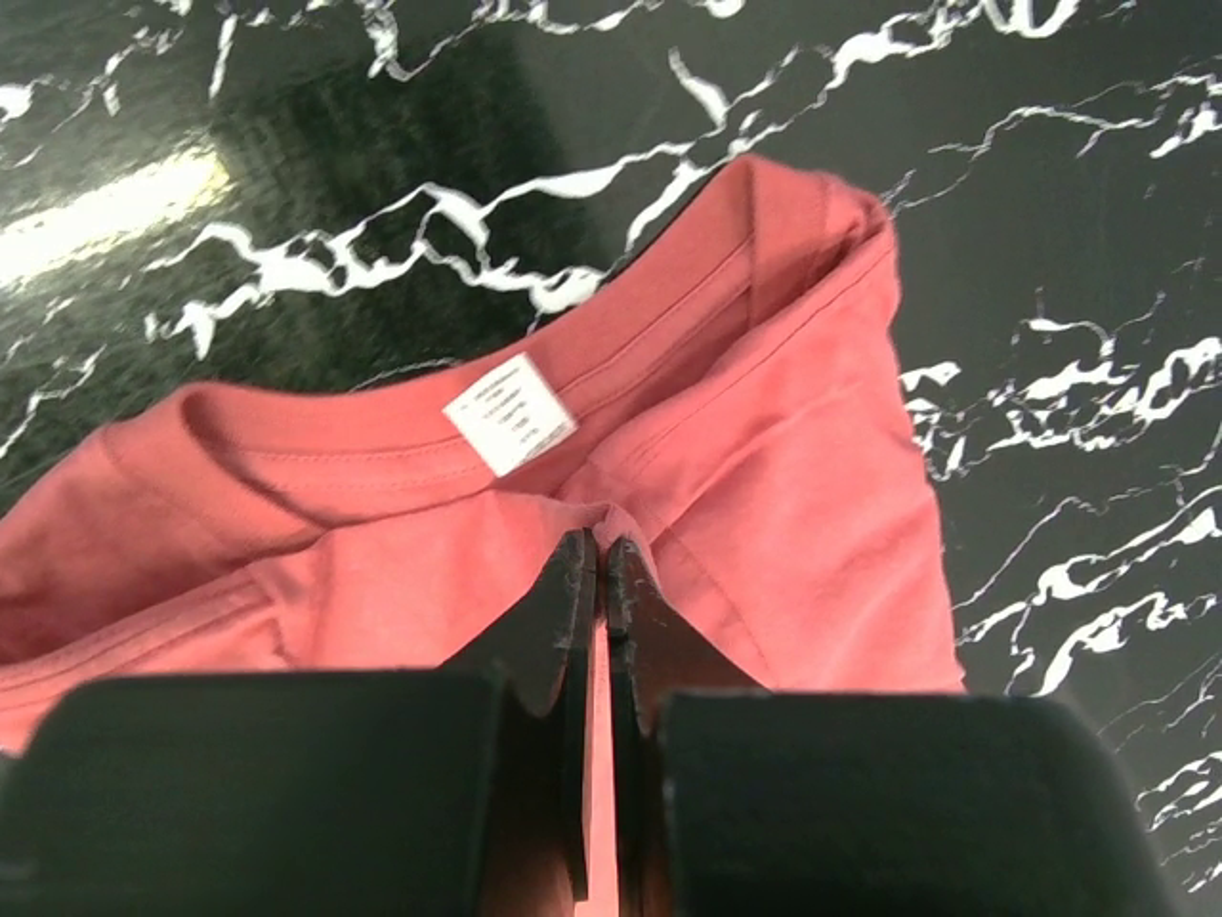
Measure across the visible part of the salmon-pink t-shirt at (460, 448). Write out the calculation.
Actual span ≈ 23.9 cm
Opposite edges: (49, 474), (908, 420)
Span in the image = √((908 - 49)² + (474 - 420)²) = 861 px
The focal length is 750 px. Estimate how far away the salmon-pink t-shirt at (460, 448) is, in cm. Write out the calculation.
Depth = focal length · actual span / span in the image = 750 · 23.9 / 861 = 20.8 cm
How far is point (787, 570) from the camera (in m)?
0.233
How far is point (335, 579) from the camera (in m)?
0.198
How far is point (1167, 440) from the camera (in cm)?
29.7
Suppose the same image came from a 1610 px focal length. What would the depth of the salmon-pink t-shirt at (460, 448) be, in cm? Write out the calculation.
Depth = focal length · actual span / span in the image = 1610 · 23.9 / 861 = 44.7 cm
